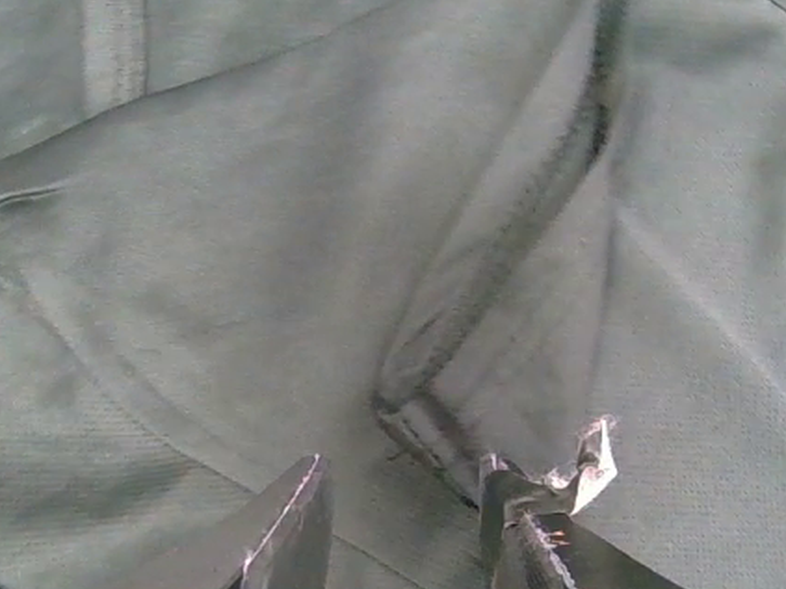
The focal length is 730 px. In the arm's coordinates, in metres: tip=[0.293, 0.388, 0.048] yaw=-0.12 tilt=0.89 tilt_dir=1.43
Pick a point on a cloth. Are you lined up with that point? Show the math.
Cloth: at (396, 212)
Going straight down, the gripper lands at: (403, 469)
Offset right in the picture: about -0.002 m
Offset up in the picture: about 0.062 m
Picture right, in the arm's axes = (cos(yaw), sin(yaw)) = (cos(-0.12), sin(-0.12)) = (0.993, -0.120)
Picture up, in the arm's axes = (-sin(yaw), cos(yaw)) = (0.120, 0.993)
Move = offset right * picture right + offset up * picture up = -0.002 * (0.993, -0.120) + 0.062 * (0.120, 0.993) = (0.005, 0.062) m
New position = tip + move = (0.293, 0.388) + (0.005, 0.062) = (0.298, 0.450) m
Length of the move = sqrt(0.005^2 + 0.062^2) = 0.062 m
Lined up (within 0.02 m)? 0.062 >= 0.02, so no
